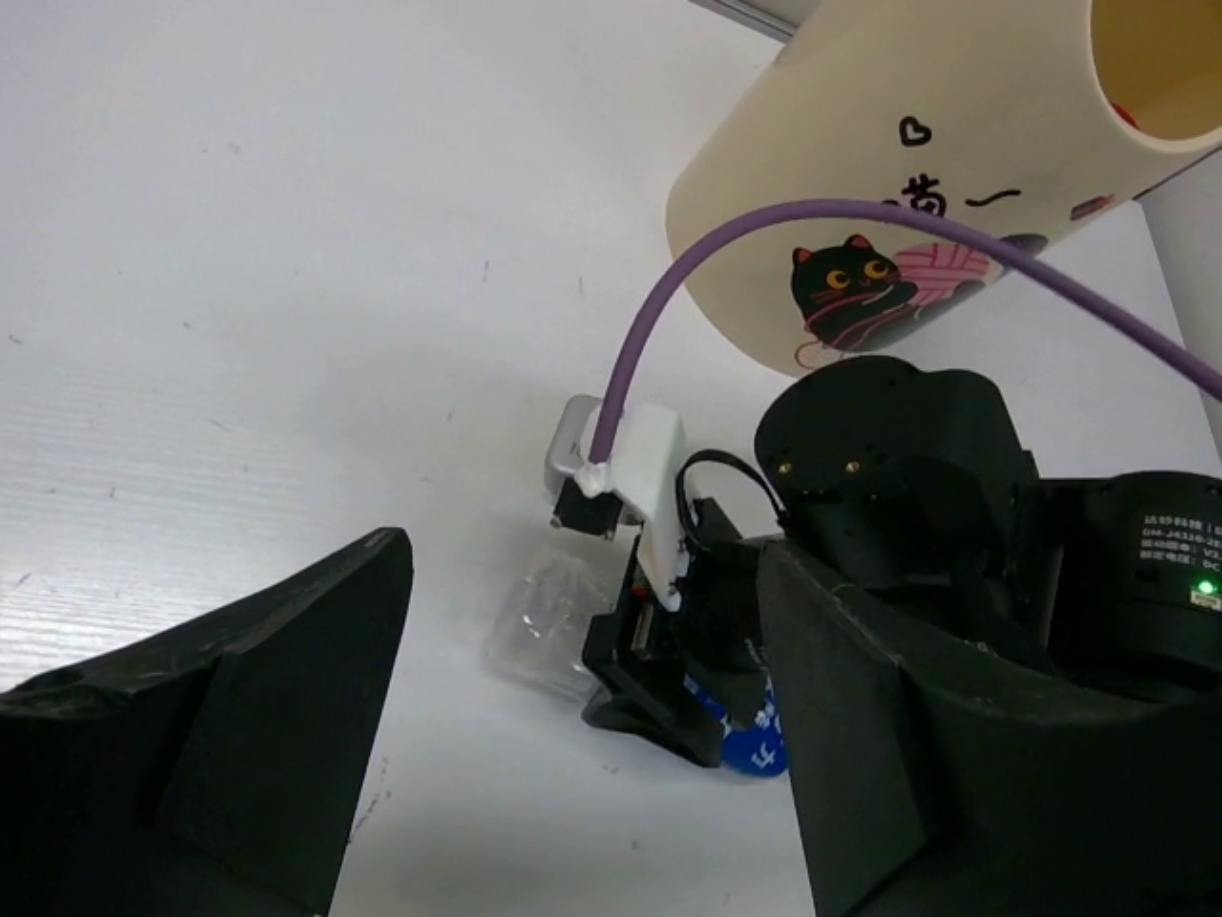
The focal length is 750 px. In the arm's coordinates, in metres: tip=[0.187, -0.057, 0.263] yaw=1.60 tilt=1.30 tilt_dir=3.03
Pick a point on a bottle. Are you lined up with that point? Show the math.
Bottle: at (537, 623)
Spot straight below the gripper: (369, 675)
Error right in the picture ~ 0.085 m
Error up in the picture ~ 0.032 m
Picture right, in the arm's axes = (cos(yaw), sin(yaw)) = (cos(1.60), sin(1.60)) = (-0.029, 1.000)
Picture up, in the arm's axes = (-sin(yaw), cos(yaw)) = (-1.000, -0.029)
Move = error right * picture right + error up * picture up = 0.085 * (-0.029, 1.000) + 0.032 * (-1.000, -0.029) = (-0.034, 0.084) m
Goal = tip + move = (0.187, -0.057) + (-0.034, 0.084) = (0.153, 0.027) m
Length of the move = sqrt((-0.034)**2 + 0.084**2) = 0.091 m
Lined up (within 0.02 m)? 0.091 >= 0.02, so no
